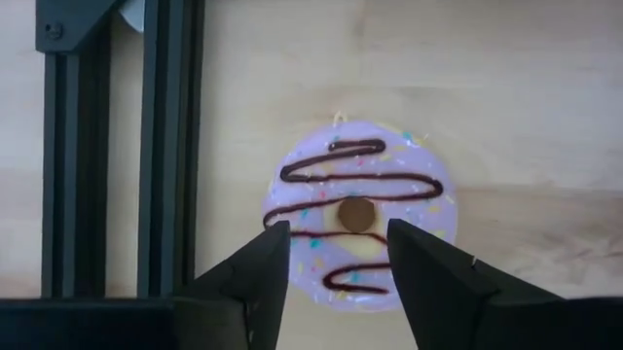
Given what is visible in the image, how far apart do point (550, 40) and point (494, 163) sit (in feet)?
0.204

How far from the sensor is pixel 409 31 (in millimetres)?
154

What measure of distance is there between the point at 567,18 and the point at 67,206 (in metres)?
0.262

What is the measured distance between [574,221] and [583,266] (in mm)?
21

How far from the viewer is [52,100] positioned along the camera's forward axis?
0.163 metres

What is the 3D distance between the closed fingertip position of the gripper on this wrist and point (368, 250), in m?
0.026

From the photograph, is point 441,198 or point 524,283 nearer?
point 524,283

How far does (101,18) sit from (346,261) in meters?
0.165

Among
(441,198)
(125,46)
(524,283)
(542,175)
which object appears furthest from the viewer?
(125,46)

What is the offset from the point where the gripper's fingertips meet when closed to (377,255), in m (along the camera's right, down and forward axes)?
(0.016, 0.013, 0.020)

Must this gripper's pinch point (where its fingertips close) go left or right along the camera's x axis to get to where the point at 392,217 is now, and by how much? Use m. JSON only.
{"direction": "right", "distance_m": 0.022}

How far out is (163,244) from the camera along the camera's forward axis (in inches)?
6.17

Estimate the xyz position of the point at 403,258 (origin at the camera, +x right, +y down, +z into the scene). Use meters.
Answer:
(0.026, 0.023, 0.092)

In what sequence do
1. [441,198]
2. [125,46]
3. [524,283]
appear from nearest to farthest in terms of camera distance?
[524,283] → [441,198] → [125,46]

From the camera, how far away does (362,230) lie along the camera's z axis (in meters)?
0.130

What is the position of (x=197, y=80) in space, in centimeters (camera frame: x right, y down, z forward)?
(-6.1, -5.1, 16.5)

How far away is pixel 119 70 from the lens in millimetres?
169

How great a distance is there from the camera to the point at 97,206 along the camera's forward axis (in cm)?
17.0

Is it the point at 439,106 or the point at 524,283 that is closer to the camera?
the point at 524,283

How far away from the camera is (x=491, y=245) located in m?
0.149

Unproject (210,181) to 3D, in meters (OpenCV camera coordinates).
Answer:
(-0.055, 0.002, 0.170)

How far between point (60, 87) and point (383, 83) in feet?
0.549

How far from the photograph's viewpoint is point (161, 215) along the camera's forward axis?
0.522 ft

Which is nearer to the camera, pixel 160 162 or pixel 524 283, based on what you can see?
pixel 524 283

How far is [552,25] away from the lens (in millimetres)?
144

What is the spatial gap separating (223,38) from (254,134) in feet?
0.180

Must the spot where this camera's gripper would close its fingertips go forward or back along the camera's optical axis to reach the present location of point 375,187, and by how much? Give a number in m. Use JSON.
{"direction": "forward", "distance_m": 0.019}
